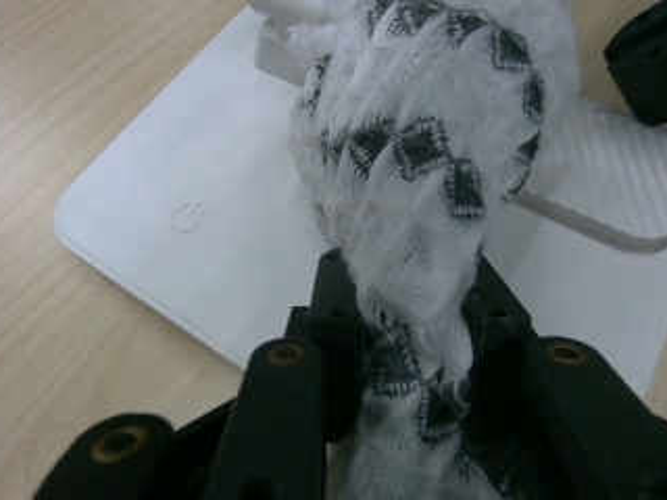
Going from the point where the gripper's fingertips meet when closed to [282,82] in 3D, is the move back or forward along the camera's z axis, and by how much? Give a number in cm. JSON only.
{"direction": "forward", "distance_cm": 4.3}

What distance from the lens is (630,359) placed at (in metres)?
0.10

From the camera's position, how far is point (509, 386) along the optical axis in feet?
0.24

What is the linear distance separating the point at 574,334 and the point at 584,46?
128 millimetres

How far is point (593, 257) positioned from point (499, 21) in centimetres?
6.7

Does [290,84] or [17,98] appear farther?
[17,98]

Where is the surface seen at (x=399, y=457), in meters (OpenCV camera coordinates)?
(0.010, 0.032, 0.070)

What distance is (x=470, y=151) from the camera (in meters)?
0.07

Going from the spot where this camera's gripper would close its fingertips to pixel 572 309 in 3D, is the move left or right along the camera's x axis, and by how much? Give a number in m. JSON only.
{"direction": "right", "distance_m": 0.042}

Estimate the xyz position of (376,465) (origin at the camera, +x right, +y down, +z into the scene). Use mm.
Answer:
(7, 34, 71)

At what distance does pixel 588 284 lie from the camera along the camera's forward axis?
11.0 cm

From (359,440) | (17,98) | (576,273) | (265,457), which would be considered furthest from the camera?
(17,98)

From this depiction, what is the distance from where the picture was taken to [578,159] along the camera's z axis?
121 millimetres

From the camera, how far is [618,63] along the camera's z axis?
126 mm

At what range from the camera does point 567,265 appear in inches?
4.42

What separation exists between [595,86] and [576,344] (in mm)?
134

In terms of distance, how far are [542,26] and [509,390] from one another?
0.06 m

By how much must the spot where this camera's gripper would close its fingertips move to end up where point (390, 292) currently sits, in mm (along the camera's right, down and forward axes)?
(-9, 0, -43)

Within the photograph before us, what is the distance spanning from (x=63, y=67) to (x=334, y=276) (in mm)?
180

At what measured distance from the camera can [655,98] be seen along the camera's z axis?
12.1 cm

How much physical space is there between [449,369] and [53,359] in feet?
0.39

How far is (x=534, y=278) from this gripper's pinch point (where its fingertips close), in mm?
34

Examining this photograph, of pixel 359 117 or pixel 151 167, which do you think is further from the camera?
pixel 151 167

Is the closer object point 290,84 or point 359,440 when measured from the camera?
point 359,440

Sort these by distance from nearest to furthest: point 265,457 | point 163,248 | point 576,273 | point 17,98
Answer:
point 265,457, point 576,273, point 163,248, point 17,98

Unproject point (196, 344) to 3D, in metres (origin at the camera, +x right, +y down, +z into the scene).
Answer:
(-0.039, 0.027, 0.132)

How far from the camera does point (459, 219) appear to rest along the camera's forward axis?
0.07 metres
